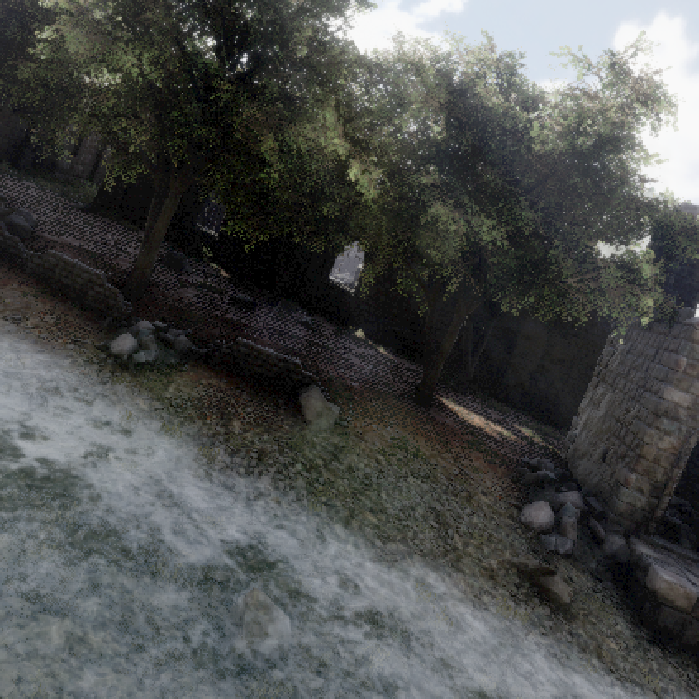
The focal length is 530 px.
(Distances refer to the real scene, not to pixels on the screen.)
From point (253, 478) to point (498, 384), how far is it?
1962 cm

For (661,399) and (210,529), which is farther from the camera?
(661,399)

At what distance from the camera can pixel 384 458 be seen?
546 inches

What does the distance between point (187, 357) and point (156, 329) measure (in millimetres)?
1128

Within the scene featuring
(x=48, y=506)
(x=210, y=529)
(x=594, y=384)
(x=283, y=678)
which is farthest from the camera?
(x=594, y=384)

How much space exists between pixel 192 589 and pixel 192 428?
3.96m

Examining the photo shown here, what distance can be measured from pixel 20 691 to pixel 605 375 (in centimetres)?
1764

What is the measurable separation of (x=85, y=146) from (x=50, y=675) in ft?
132

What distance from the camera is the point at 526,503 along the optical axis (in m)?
14.9

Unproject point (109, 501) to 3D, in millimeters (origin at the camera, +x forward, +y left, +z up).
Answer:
(9421, 3974, -2458)

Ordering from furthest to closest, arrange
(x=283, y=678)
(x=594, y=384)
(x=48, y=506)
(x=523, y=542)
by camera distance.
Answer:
(x=594, y=384) > (x=523, y=542) > (x=48, y=506) > (x=283, y=678)

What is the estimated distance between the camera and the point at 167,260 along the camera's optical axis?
70.4 feet

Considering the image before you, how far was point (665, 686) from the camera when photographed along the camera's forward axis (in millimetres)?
11009

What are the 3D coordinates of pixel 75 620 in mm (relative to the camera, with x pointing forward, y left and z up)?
(7532, 3525, -3430)

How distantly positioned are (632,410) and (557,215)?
6.61 meters

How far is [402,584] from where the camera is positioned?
34.4 feet

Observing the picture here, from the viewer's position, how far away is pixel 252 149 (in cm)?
1354

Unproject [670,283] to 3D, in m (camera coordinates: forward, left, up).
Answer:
(16.76, -10.51, 2.20)

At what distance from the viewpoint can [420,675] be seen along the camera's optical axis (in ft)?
29.4

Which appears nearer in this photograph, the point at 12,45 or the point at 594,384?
the point at 12,45

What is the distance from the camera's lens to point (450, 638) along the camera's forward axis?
986cm

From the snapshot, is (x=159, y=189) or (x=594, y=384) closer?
(x=159, y=189)

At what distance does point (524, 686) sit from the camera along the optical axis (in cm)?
962
